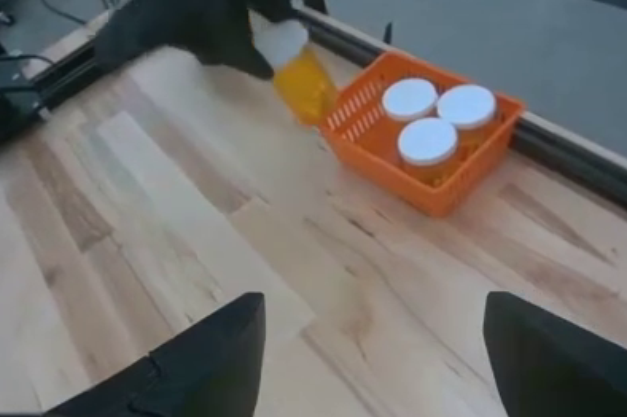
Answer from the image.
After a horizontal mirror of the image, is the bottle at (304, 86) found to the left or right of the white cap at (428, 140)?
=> right
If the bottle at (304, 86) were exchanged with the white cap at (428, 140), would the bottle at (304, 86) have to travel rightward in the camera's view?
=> yes
